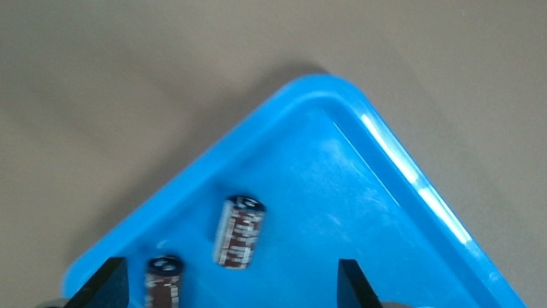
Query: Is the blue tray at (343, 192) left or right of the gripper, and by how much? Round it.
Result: Right: 8 cm.
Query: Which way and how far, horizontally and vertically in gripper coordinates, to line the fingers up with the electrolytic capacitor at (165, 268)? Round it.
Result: Left: 6 cm / down: 4 cm.
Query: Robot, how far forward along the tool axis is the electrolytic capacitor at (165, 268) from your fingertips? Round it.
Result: 10 cm.
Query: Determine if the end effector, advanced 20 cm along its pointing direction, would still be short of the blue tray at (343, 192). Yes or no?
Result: No.
